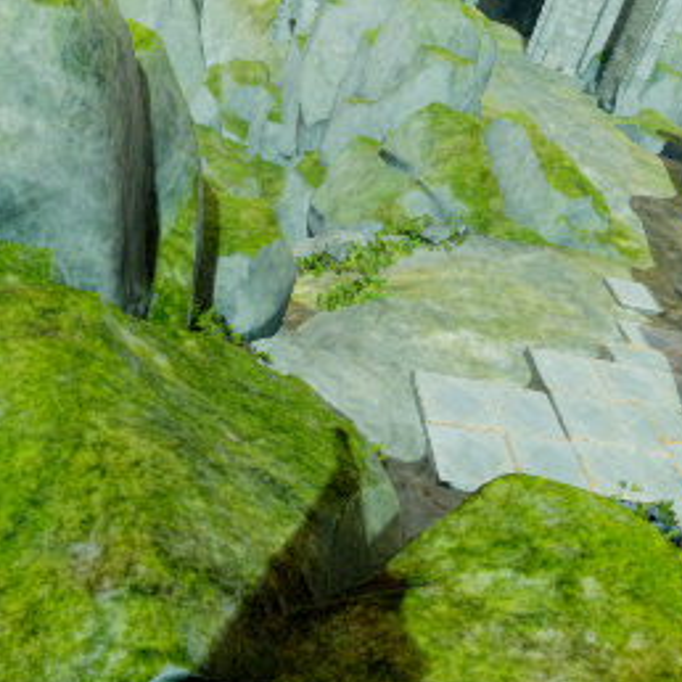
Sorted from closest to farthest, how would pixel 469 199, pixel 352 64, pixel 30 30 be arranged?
pixel 30 30, pixel 469 199, pixel 352 64

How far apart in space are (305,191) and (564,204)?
8.74 metres

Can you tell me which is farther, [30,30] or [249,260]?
[249,260]

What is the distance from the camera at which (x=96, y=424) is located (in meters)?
3.40

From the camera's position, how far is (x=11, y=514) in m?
3.06

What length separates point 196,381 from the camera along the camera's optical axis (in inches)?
169

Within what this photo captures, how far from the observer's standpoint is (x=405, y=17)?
915 inches

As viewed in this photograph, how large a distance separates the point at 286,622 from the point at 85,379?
1305 mm

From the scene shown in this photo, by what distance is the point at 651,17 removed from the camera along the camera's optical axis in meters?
28.3

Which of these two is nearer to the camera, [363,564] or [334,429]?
[363,564]

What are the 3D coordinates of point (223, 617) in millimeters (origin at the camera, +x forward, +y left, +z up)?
(3135, 447, -1065)

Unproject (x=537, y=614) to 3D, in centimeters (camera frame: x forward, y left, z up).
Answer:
(336, -82, -114)

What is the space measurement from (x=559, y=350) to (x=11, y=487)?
40.3 ft

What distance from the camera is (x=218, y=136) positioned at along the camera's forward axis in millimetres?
32052

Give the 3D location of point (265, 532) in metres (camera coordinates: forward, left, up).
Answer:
(3.61, 0.32, -0.85)

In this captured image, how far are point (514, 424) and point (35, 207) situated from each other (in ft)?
25.2

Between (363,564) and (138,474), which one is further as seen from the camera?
(363,564)

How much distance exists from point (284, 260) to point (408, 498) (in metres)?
3.31

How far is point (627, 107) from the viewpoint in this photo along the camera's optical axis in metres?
29.5

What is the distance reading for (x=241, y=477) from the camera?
3.79 meters

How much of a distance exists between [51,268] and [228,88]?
27.6 m

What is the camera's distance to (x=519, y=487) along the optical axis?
4.18 m

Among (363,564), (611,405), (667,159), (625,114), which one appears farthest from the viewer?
(625,114)
